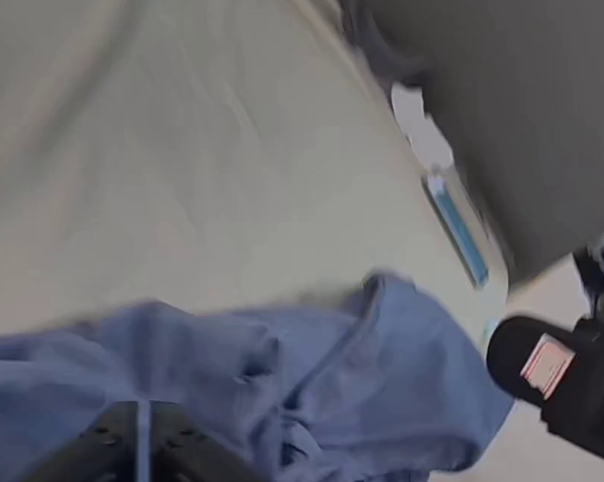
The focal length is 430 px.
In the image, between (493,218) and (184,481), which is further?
(493,218)

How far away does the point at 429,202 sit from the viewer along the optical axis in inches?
25.07

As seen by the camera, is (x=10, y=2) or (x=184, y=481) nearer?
(x=184, y=481)

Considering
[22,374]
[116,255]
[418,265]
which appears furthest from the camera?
[418,265]

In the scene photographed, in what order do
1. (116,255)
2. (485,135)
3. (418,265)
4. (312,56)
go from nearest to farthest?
1. (116,255)
2. (418,265)
3. (312,56)
4. (485,135)

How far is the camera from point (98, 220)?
21.4cm

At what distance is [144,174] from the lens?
254 mm

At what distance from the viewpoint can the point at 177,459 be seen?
2.89 inches

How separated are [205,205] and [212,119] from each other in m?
0.092

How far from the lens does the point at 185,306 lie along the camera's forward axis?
0.766 feet

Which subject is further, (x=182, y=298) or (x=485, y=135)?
(x=485, y=135)

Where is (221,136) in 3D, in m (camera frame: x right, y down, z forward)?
(-0.063, -0.085, 0.333)

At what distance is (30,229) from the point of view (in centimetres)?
18.0

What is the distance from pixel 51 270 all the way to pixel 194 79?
0.231 m

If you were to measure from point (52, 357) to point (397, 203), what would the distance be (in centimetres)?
45.8

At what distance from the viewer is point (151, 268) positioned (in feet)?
0.748

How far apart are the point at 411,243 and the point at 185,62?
32.7 cm

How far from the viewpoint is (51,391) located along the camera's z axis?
0.447 ft

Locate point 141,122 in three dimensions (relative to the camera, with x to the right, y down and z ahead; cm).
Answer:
(-10.8, -8.3, 27.3)

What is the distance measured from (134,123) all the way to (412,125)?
54.1cm

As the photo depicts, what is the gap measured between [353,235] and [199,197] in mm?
181

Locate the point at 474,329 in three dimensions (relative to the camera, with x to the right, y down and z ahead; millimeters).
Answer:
(242, 118, 563)

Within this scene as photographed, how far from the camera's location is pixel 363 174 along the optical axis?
0.498m
